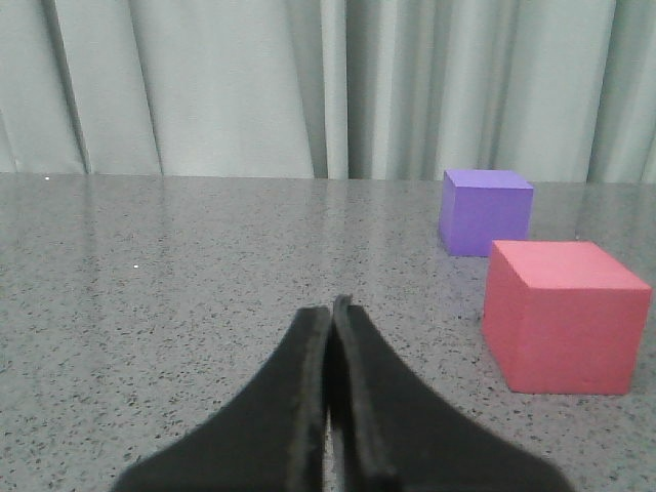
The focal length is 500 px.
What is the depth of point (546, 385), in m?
0.25
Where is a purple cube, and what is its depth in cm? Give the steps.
Pixel: (486, 204)
Edges: (441, 212), (529, 214)
Span in the image = √((529 − 441)² + (214 − 212)²) = 88 px
Actual span ≈ 7.2 cm
Distance from the camera = focal length × actual span / span in the image = 500 × 7.2 / 88 = 40.9 cm
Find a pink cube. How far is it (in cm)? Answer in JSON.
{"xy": [566, 310], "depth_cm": 23.9}
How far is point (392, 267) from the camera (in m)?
0.40
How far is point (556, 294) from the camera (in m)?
0.24
